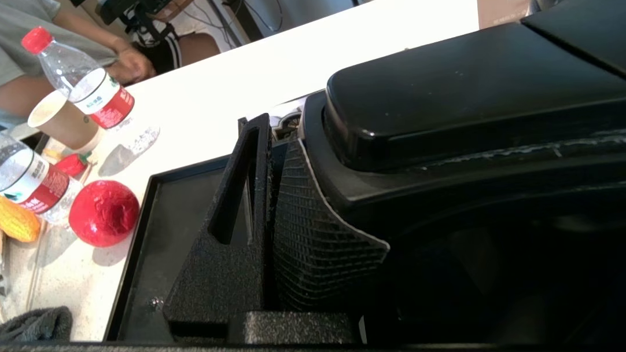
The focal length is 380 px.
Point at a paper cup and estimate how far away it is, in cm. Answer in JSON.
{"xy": [56, 118], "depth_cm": 58.8}
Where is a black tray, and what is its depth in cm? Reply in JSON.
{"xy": [180, 191], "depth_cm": 47.8}
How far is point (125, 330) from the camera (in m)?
0.386
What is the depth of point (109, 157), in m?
0.610
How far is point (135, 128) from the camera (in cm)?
55.3
